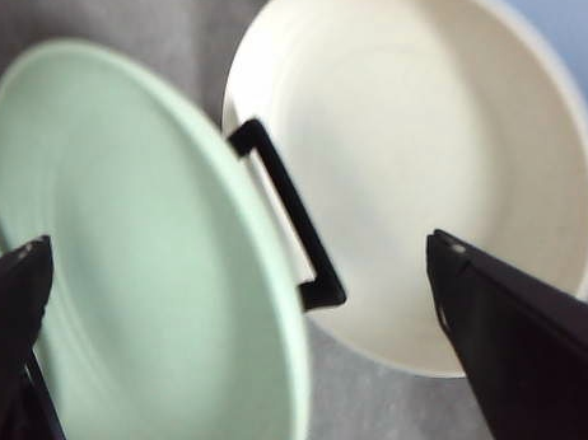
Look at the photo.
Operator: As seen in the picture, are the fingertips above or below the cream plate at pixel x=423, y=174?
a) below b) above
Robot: a)
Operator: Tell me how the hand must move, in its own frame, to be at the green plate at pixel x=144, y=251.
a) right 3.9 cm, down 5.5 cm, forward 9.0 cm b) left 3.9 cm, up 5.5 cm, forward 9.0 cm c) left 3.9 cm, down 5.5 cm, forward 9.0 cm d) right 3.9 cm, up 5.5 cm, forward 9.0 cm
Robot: c)
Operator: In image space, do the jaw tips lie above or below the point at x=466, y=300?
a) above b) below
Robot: a)
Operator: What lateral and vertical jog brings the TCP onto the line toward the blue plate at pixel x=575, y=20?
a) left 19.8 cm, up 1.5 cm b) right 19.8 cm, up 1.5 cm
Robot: b)
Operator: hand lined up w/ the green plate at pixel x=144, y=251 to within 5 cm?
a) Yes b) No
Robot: b)
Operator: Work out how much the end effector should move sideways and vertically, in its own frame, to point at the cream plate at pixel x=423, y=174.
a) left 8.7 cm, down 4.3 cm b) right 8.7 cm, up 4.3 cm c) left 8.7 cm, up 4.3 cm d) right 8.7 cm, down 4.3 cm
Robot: d)
